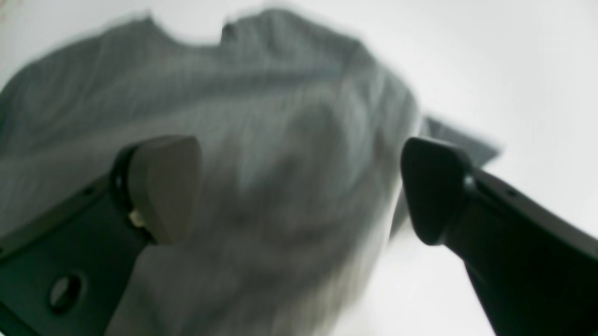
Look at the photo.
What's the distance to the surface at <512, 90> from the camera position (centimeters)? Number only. 30.0
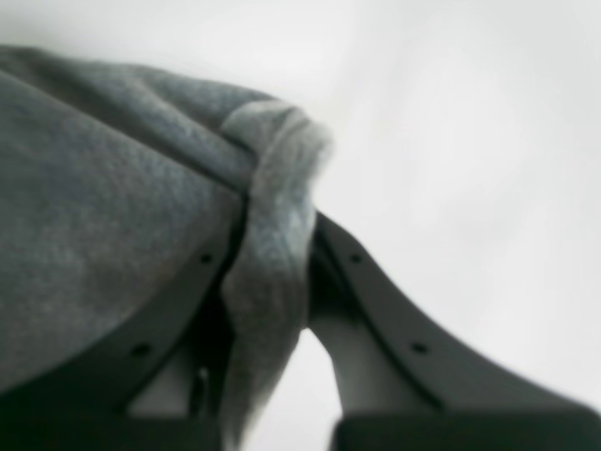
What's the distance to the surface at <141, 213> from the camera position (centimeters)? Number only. 12.3
